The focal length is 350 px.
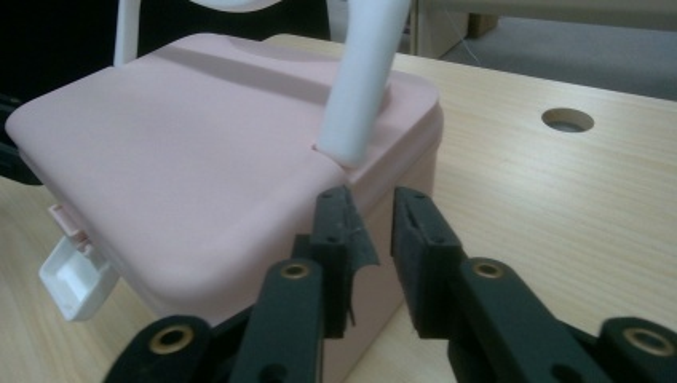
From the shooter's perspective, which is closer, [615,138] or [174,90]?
[174,90]

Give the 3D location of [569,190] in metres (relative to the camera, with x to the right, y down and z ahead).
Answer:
(0.203, 0.000, 0.303)

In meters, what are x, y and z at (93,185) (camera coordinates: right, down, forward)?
(-0.101, -0.002, 0.142)

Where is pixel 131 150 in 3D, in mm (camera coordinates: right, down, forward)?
(-95, -19, 158)

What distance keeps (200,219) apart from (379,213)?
0.231 ft

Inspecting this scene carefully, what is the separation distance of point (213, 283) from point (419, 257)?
0.186ft

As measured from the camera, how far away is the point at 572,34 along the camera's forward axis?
1975mm

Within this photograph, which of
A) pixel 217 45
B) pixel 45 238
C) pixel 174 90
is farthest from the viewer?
pixel 45 238

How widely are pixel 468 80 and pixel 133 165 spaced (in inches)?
17.24

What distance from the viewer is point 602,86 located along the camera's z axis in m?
1.544

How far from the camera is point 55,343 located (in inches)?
10.23

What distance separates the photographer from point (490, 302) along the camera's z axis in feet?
0.194

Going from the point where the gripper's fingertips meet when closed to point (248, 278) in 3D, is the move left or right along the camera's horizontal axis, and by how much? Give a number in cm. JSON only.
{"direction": "left", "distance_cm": 3.4}

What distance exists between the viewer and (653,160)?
1.038 feet

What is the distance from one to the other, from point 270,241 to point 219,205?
33mm

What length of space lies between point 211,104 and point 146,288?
0.105 metres

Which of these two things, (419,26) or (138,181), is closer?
(138,181)

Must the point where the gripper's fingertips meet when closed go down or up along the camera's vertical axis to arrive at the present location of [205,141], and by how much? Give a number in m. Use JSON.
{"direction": "up", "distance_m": 0.029}

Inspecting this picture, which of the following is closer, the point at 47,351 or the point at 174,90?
the point at 174,90

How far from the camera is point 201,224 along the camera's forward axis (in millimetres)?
118

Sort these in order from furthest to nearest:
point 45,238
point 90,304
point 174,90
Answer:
point 45,238 → point 174,90 → point 90,304

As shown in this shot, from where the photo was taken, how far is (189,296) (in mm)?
97

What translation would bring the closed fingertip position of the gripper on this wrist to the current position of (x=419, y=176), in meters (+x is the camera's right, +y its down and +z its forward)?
(0.031, -0.014, 0.060)

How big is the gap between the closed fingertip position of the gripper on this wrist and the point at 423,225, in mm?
34

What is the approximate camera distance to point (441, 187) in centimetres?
32.7

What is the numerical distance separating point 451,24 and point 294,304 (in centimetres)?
214.8

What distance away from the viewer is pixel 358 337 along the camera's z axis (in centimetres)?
20.5
